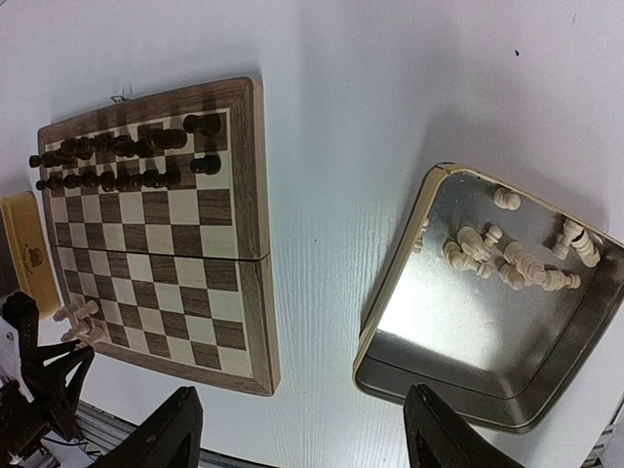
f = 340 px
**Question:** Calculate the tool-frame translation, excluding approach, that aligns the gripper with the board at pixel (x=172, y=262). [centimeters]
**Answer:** Move 11.7 cm to the left and 6.3 cm down.

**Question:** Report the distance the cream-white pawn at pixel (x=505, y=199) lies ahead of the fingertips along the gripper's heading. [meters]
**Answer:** That'd be 0.137 m.

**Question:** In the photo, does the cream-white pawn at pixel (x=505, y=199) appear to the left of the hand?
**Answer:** no

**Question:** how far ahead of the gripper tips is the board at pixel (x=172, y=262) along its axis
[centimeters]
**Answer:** That'd be 18.7 cm.

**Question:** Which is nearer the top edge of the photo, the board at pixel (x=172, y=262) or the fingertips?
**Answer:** The board at pixel (x=172, y=262) is nearer the top of the photo than the fingertips.

